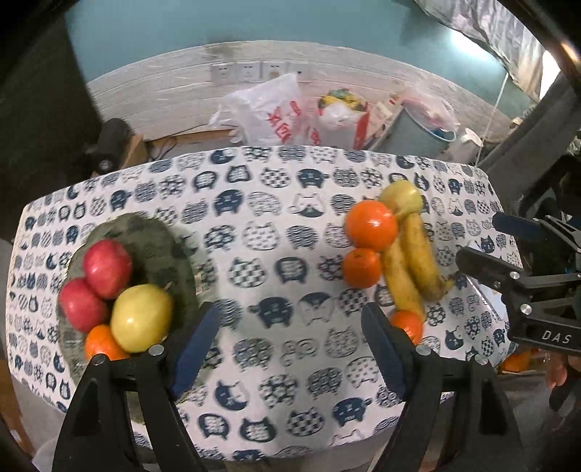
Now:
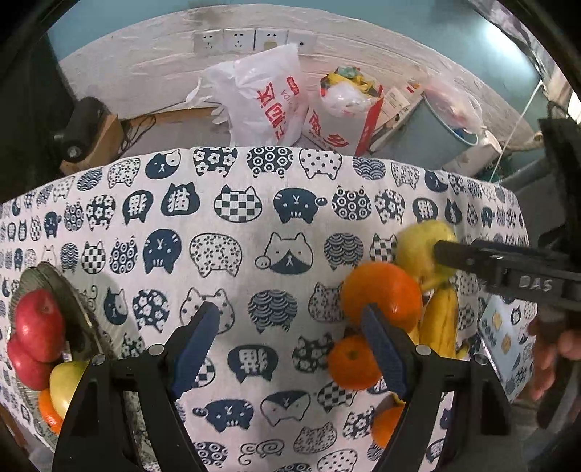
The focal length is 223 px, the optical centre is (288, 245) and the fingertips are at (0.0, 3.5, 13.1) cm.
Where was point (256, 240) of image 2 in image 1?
[288, 197]
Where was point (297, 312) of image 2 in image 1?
[318, 239]
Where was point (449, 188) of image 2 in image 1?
[415, 166]
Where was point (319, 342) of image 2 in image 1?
[334, 260]
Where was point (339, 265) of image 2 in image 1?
[341, 213]
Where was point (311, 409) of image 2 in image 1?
[335, 312]
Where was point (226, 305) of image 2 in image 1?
[272, 232]
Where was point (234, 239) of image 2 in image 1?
[275, 196]
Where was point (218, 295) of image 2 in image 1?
[268, 226]
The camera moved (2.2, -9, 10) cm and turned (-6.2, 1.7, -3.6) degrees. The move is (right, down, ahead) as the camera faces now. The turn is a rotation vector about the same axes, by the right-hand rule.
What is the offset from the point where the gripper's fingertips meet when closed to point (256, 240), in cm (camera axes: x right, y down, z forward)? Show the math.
Same point in image 1: (288, 197)
Lens distortion: small
Without the rotation = (288, 197) rotated by (6.2, -1.7, 3.6) degrees = (285, 171)
Shift in y = 171 - 240 = -69 px
Pixels from centre = 171 - 245 = -74 px
Depth = (focal length * move down - pixels from centre * move ahead) / shift = (223 * (-9) - (-74) * 10) / (-69) = (-2007 - (-740)) / (-69) = -1267 / (-69) = 18.4 cm
Right of the camera = (x - centre x) * depth / focal length = (256 - 288) * 18.4 / 223 = -2.6 cm
Down from the camera = (y - centre y) * depth / focal length = (240 - 245) * 18.4 / 223 = -0.4 cm
From the fingertips = (right, down, depth) - fingertips = (-2.6, -0.4, 18.4) - (0.0, 3.5, 13.1) = (-2.6, -3.9, 5.3) cm
Between the fingers? no
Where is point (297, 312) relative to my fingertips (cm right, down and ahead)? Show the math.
Same point in image 1: (318, 239)
Lens distortion: small
Without the rotation = (318, 239) rotated by (6.2, -1.7, 3.6) degrees = (313, 216)
Shift in y = 216 - 312 = -96 px
Pixels from centre = 216 - 245 = -29 px
Depth = (focal length * move down - pixels from centre * move ahead) / shift = (223 * (-9) - (-29) * 10) / (-96) = (-2007 - (-290)) / (-96) = -1717 / (-96) = 17.9 cm
Right of the camera ~ 0.7 cm
Down from the camera ~ 5.6 cm
From the fingertips = (right, down, depth) - fingertips = (0.7, 5.6, 17.9) - (0.0, 3.5, 13.1) = (0.7, 2.1, 4.8) cm
Between the fingers? no
